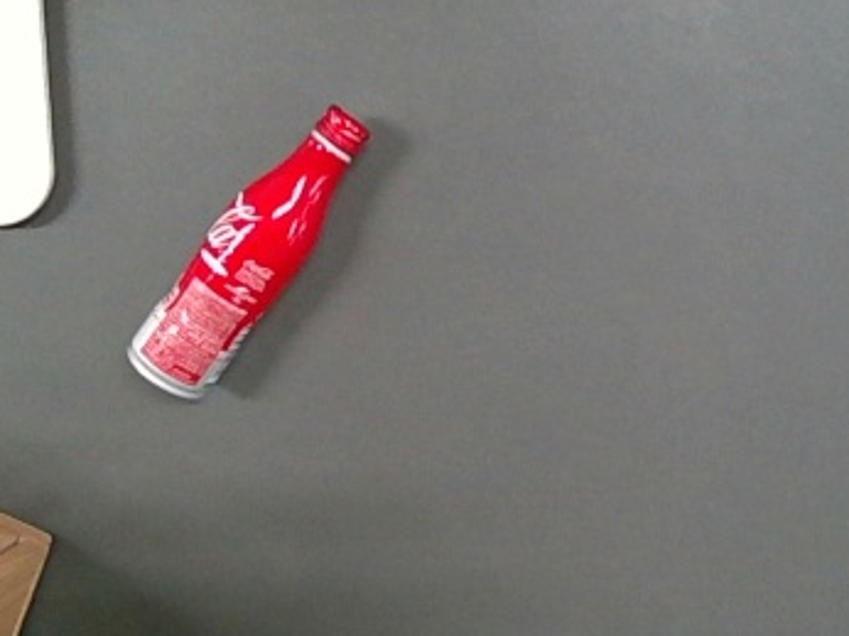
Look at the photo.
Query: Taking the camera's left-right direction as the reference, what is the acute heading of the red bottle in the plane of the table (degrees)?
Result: 51
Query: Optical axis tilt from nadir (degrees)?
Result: 8
